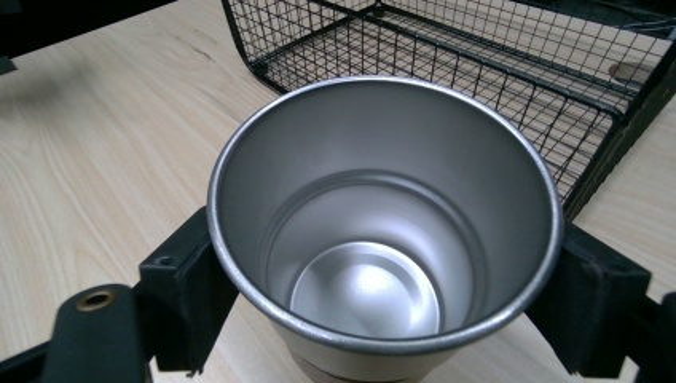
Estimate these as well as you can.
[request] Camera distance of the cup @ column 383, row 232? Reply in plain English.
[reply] The cup @ column 383, row 232 sits 12.2 centimeters from the camera.
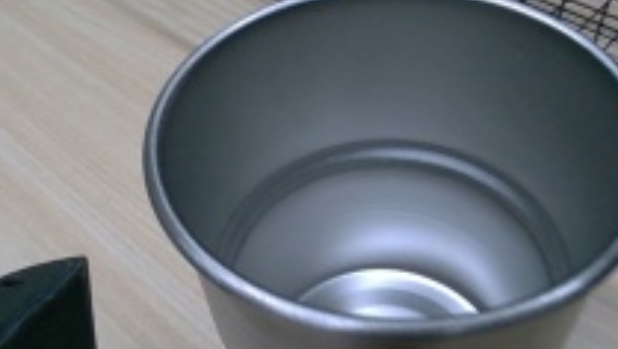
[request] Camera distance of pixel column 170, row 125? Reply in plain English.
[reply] Pixel column 170, row 125 sits 10.8 centimeters from the camera.
